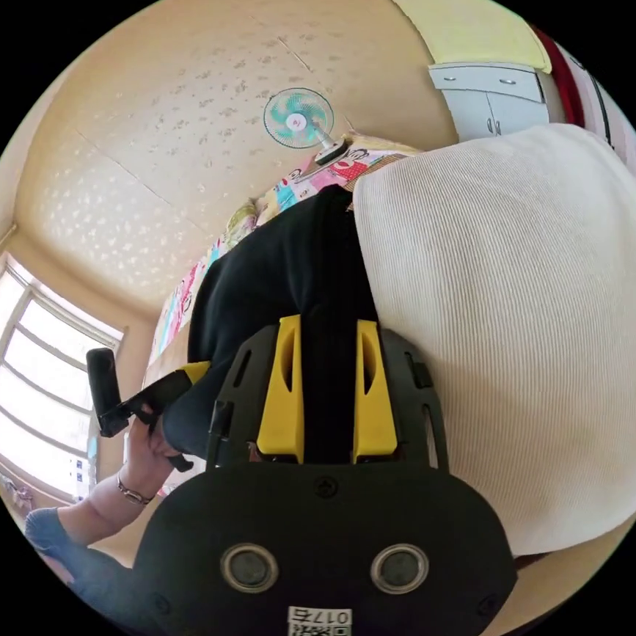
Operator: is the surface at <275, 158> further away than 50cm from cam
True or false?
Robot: true
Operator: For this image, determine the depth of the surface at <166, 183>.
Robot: 109.0cm
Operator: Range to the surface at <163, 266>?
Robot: 159.1cm
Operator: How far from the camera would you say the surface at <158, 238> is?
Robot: 140.0cm
